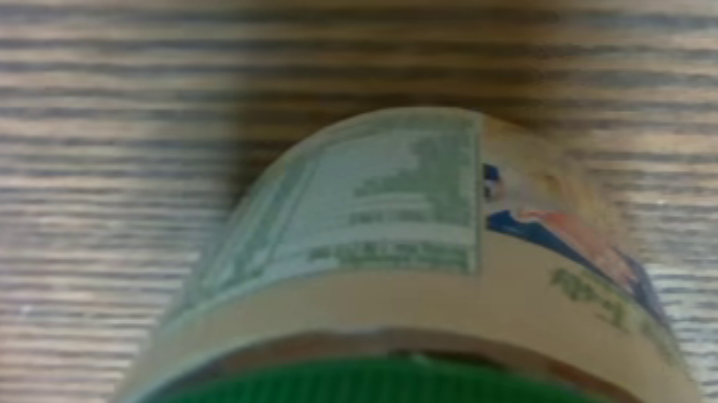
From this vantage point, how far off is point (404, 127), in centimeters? The camera is 10.1 cm from point (404, 127).
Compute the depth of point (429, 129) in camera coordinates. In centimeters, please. Point (429, 129) sits about 9.9 cm away.
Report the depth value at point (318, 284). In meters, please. Its depth is about 0.068 m.
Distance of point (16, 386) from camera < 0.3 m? yes
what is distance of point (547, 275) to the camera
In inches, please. It's roughly 2.7 in from the lens.
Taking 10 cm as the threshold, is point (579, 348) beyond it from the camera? no
